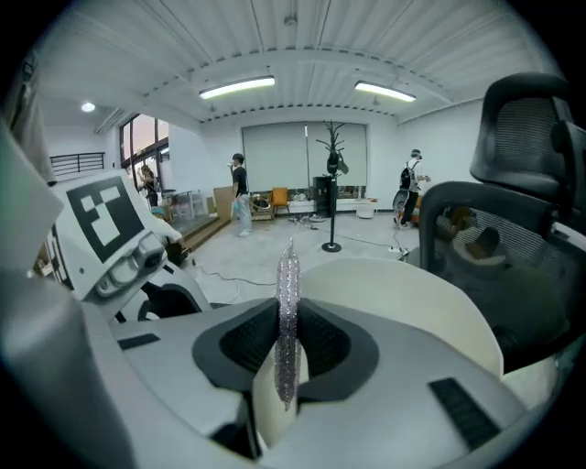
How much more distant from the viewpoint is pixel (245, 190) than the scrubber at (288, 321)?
Approximately 2.43 metres.
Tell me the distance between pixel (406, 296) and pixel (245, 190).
Approximately 2.72 metres.
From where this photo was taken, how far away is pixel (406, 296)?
Approximately 0.19 metres.
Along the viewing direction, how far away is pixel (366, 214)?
Approximately 3.23 metres.
